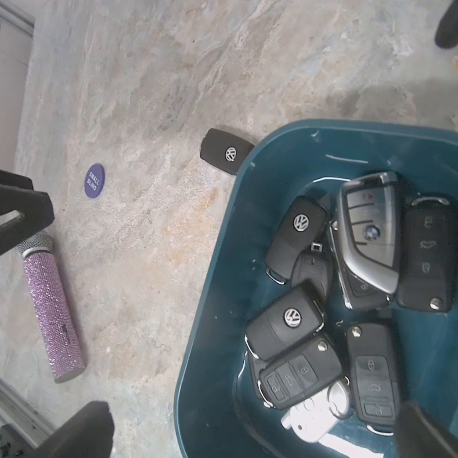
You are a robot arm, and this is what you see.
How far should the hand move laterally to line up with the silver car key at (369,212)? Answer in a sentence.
With respect to the gripper tips, the lateral displacement of the silver car key at (369,212) is 0.079 m right.
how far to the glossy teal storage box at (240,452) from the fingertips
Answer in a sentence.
The Euclidean distance from the gripper fingertips to the glossy teal storage box is 0.179 m.
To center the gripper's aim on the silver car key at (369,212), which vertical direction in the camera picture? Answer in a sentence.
Judging by the wrist camera, the tool tip reaches alignment with the silver car key at (369,212) by moving up.
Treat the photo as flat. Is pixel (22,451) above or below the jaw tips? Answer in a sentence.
In the photo, pixel (22,451) is below the jaw tips.
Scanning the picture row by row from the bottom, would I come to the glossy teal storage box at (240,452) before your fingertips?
Yes.
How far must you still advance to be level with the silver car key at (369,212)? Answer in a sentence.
Along where the gripper points, the separation between its tips and the silver car key at (369,212) is 0.126 m.
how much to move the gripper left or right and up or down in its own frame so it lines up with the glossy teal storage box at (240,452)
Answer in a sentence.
Aligning the claw with the glossy teal storage box at (240,452) in the end effector's frame takes 0.008 m left and 0.159 m down.
